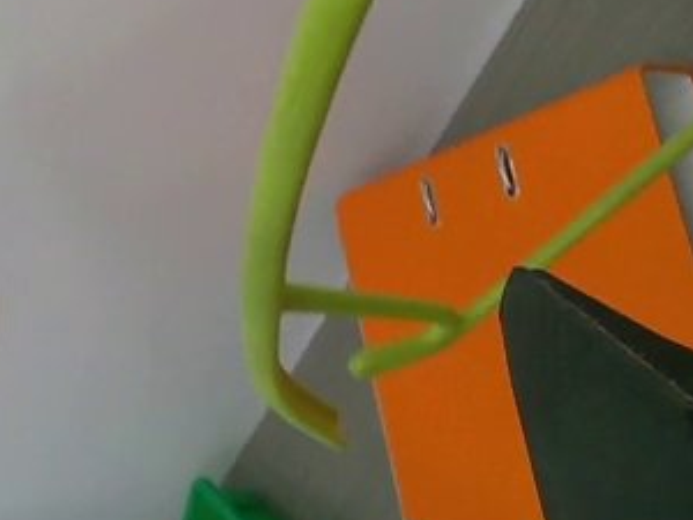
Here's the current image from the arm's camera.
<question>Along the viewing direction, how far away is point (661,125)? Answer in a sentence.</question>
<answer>Measured from the camera, point (661,125) is 58.6 cm away.</answer>
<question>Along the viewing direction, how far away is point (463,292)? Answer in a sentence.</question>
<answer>Measured from the camera, point (463,292) is 70.2 cm away.</answer>
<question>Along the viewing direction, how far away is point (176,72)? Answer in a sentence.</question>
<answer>Measured from the camera, point (176,72) is 68.5 cm away.</answer>
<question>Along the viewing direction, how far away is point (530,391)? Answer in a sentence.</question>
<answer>Measured from the camera, point (530,391) is 14.2 cm away.</answer>
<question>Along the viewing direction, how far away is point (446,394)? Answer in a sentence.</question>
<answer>Measured from the camera, point (446,394) is 72.7 cm away.</answer>
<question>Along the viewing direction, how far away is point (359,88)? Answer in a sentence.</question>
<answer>Measured from the camera, point (359,88) is 76.7 cm away.</answer>
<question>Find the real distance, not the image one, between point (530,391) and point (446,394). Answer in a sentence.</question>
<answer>In the real scene, point (530,391) and point (446,394) are separated by 59.3 cm, point to point.</answer>
